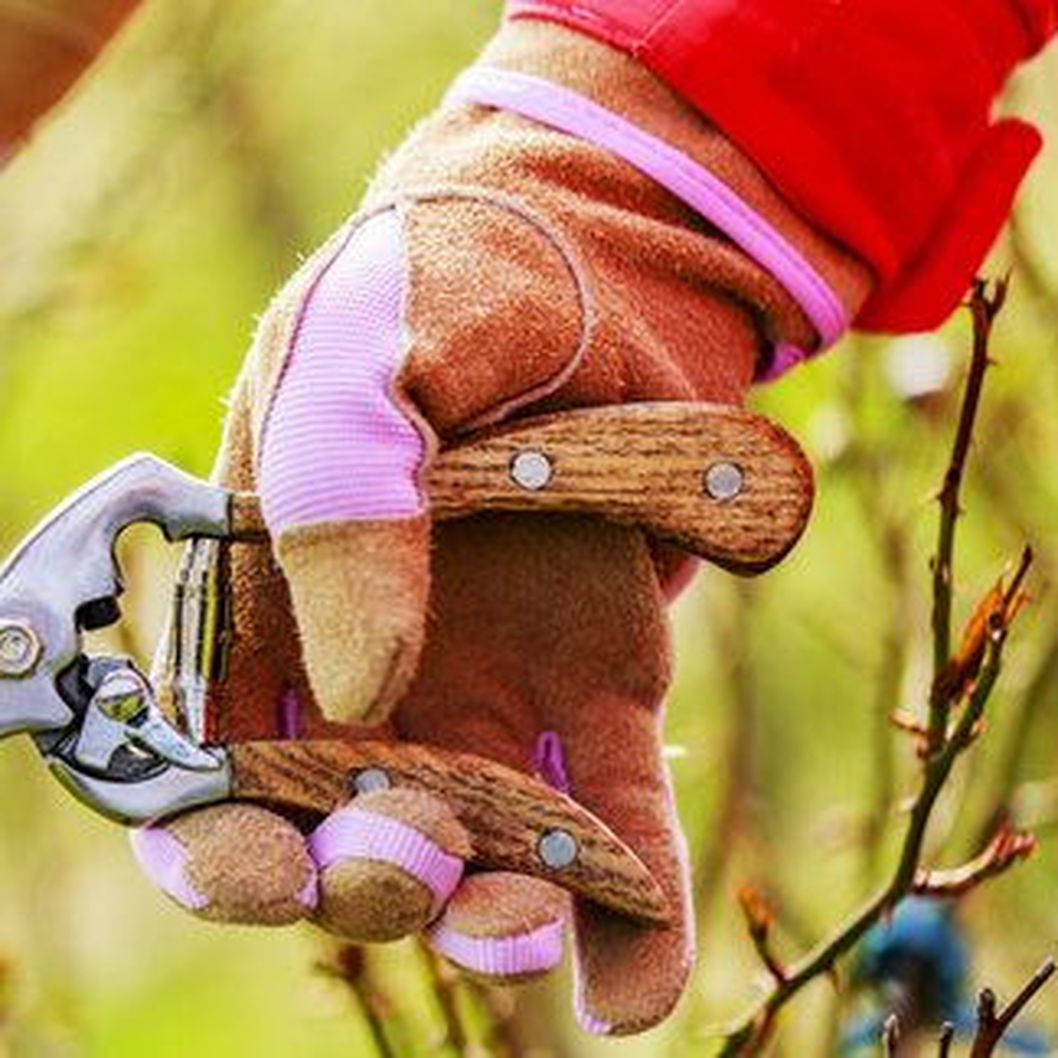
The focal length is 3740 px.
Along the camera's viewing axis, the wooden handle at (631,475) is 23.7 inches out.
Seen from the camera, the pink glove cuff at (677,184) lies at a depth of 24.7 inches.
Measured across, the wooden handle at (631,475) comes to 0.7 inches.
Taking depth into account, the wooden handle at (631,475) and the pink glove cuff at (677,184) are 2.2 inches apart.
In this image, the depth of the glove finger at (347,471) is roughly 22.5 inches.
